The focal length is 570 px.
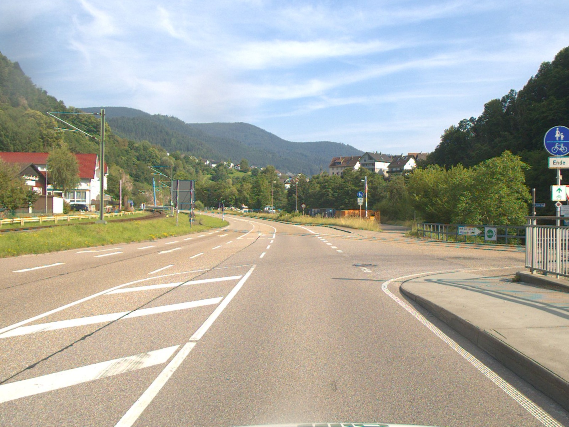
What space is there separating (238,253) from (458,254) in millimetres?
8820

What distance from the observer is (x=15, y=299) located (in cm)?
1069

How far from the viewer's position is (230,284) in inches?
502

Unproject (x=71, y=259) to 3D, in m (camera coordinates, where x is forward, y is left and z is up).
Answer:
(19.90, 7.22, -1.50)

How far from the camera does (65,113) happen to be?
127 feet

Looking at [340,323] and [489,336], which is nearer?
[489,336]

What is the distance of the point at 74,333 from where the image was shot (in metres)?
7.55

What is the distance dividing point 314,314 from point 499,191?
42213 millimetres

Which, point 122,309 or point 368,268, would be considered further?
point 368,268

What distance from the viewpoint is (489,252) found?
979 inches

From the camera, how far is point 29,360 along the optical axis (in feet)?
20.1

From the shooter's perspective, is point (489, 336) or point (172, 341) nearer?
point (489, 336)

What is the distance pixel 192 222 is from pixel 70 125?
21.8 m

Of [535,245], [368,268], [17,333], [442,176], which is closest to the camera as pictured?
[17,333]

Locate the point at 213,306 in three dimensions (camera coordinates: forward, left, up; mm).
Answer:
(9567, 1168, -1472)

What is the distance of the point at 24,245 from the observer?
867 inches

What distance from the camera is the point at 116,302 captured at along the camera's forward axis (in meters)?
10.1

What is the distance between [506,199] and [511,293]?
130ft

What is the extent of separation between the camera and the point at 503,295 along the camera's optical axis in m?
9.41

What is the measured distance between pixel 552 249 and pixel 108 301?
8.61m

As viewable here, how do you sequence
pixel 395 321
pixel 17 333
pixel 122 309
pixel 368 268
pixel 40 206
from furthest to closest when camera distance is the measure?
pixel 40 206 → pixel 368 268 → pixel 122 309 → pixel 395 321 → pixel 17 333

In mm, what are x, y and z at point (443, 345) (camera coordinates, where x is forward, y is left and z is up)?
(6612, -1847, -1466)

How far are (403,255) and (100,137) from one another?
24628 millimetres
